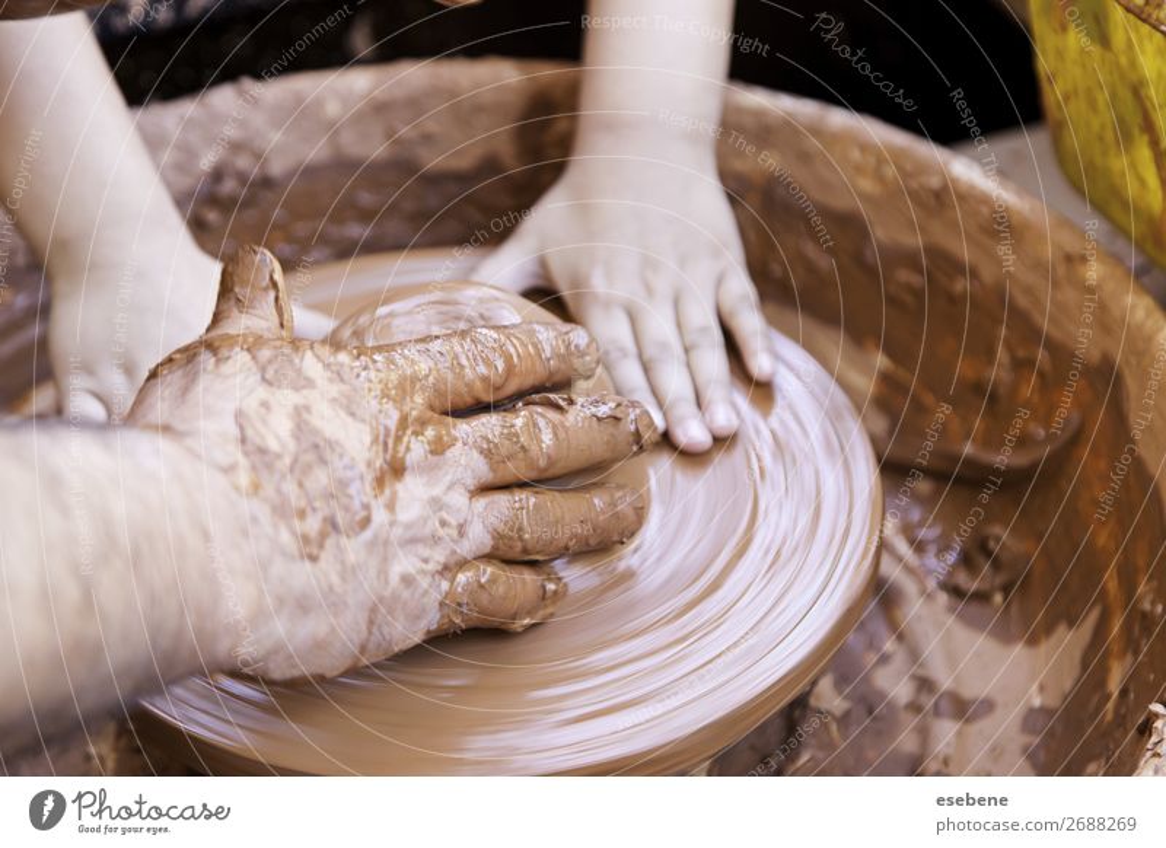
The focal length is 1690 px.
Q: How long do you think the spinning clay disc is?
(a) 17.5 centimeters (b) 11.3 centimeters (c) 27.0 centimeters
A: (c) 27.0 centimeters
Q: From the camera, how far is the spinning clay disc?
(a) 60.7 centimeters (b) 30.9 centimeters
A: (a) 60.7 centimeters
